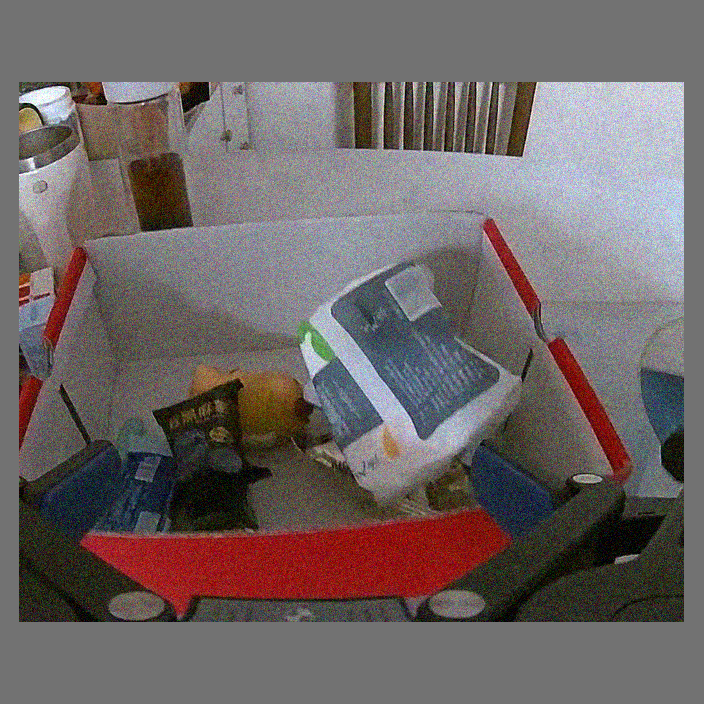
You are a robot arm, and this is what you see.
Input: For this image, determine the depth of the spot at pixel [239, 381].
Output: Roughly 12.4 in from the viewpoint.
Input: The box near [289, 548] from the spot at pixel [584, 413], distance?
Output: That's roughly 5.8 in.
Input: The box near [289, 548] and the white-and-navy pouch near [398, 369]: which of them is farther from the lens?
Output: My answer is the white-and-navy pouch.
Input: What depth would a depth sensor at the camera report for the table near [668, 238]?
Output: It's roughly 22.2 in from the lens.
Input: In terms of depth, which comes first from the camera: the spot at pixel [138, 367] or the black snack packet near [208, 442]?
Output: The black snack packet near [208, 442] is closest.
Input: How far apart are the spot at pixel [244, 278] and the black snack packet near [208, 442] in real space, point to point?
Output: About 5.4 in apart.
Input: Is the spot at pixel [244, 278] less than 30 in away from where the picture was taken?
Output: yes
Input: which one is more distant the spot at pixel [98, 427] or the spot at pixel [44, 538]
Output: Probably the spot at pixel [98, 427].
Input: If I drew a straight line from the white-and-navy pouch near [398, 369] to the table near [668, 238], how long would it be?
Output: Roughly 19.0 in.
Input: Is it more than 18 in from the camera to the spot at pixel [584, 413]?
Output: no
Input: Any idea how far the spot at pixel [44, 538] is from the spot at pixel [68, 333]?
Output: Around 9.8 in, point to point.
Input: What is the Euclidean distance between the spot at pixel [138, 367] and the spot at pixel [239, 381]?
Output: 4.7 in
